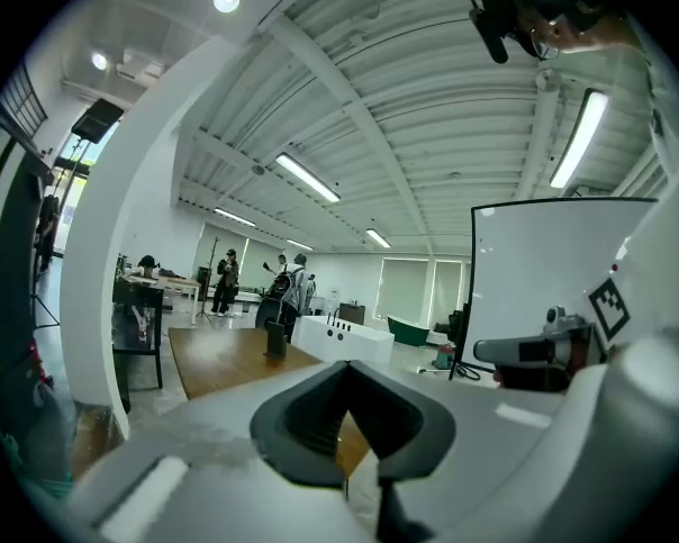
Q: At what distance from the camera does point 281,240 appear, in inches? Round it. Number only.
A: 197
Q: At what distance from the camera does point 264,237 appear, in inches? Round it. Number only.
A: 189
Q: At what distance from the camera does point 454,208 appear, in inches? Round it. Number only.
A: 101
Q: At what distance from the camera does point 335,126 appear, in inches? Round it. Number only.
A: 64
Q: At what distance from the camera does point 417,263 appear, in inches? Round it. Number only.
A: 179
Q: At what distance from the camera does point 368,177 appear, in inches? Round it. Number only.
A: 95
